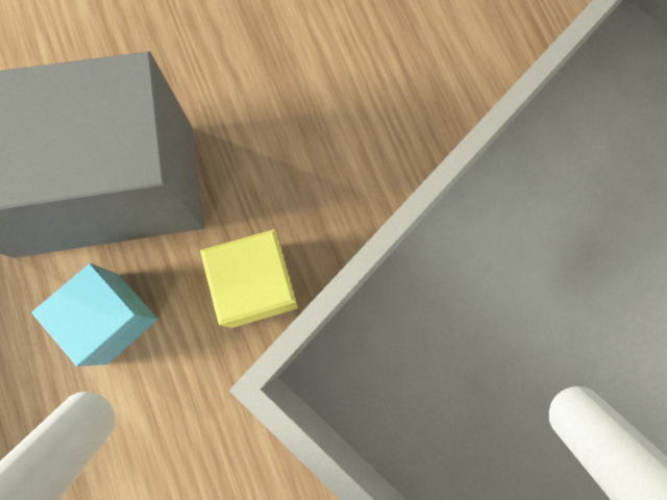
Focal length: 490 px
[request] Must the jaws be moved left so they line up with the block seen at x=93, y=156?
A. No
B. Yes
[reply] B. Yes
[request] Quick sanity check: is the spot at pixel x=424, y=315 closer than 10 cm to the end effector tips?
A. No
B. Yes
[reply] B. Yes
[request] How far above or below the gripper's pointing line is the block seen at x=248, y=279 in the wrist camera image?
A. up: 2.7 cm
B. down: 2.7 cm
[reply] A. up: 2.7 cm
